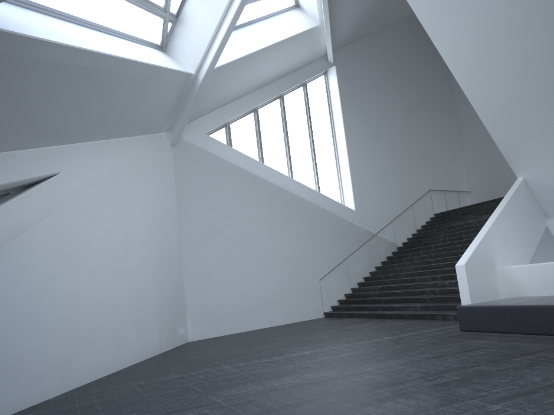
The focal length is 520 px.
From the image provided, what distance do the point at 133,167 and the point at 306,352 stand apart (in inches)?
231

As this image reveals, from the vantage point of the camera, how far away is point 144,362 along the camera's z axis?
11.1 m

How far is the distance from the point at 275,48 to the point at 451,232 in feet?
30.3

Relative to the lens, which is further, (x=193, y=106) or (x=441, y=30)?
(x=193, y=106)

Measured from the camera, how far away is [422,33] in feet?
83.3

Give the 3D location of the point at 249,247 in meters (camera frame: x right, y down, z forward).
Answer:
(-0.85, 1.26, 16.40)

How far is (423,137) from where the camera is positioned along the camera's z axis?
23800mm

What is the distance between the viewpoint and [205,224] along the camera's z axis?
50.9ft

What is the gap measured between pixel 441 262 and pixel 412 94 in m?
10.0

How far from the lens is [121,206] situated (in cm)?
1129

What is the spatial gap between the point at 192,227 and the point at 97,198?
204 inches

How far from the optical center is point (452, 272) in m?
15.2

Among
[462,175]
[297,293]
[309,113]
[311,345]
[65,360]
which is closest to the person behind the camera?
[65,360]

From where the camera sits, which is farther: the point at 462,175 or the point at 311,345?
the point at 462,175

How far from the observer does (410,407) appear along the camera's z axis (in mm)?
5023

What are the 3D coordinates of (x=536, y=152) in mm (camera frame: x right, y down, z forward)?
(7402, -1573, 14821)

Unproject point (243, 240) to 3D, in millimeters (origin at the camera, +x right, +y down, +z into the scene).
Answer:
(-1028, 1036, 16310)

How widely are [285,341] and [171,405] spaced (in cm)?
568

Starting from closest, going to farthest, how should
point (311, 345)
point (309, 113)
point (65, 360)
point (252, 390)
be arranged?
point (252, 390), point (65, 360), point (311, 345), point (309, 113)

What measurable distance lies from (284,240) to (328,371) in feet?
32.6

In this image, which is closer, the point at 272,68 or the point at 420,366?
the point at 420,366

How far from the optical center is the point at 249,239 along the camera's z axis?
54.0ft

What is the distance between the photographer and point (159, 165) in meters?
14.0
